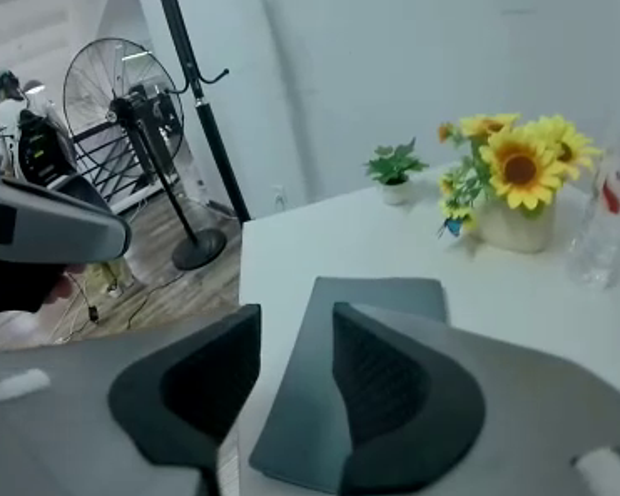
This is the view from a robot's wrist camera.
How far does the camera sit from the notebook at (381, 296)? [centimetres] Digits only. 28.5
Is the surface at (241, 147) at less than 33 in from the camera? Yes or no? No
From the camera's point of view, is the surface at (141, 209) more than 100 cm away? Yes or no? Yes
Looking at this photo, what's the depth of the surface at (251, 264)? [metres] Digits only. 0.398
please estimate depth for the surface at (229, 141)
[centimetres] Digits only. 130.2
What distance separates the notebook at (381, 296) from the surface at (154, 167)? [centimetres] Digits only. 150.2
